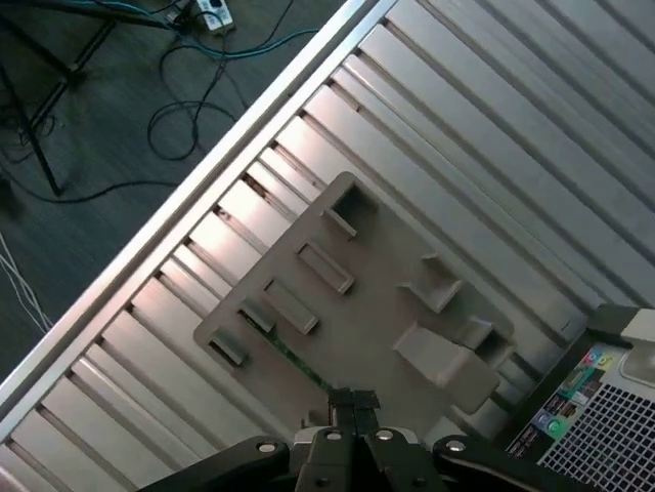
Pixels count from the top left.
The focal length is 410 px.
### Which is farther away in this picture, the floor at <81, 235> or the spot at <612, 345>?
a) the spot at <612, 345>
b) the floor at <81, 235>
b

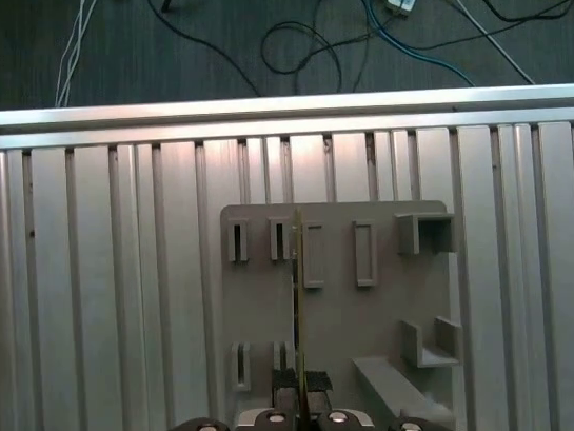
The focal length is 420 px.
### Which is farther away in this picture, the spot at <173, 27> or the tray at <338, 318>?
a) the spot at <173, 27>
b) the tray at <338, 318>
a

